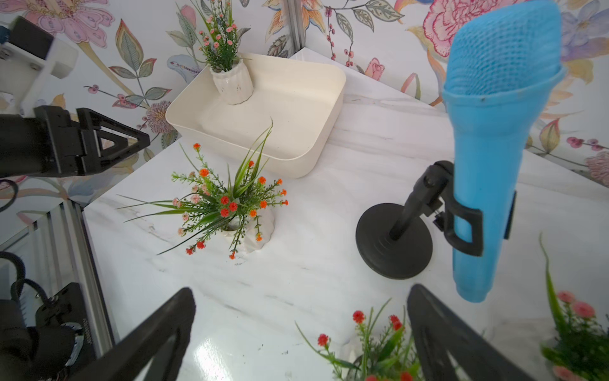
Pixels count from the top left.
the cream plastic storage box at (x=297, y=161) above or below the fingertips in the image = above
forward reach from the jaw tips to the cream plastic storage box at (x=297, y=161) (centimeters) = 27.8
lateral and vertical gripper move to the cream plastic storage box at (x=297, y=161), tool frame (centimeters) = left 0.3, down 4.3
